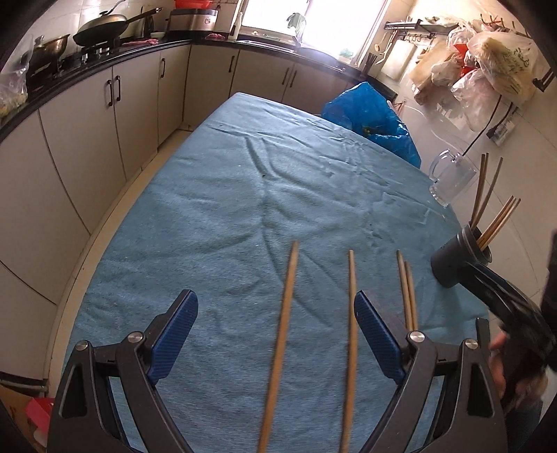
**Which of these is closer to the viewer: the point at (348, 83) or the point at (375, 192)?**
It's the point at (375, 192).

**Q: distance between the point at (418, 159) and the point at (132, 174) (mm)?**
About 1477 millimeters.

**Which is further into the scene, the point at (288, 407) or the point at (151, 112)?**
The point at (151, 112), it's more distant.

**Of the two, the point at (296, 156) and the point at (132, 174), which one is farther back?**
The point at (132, 174), I'd say.

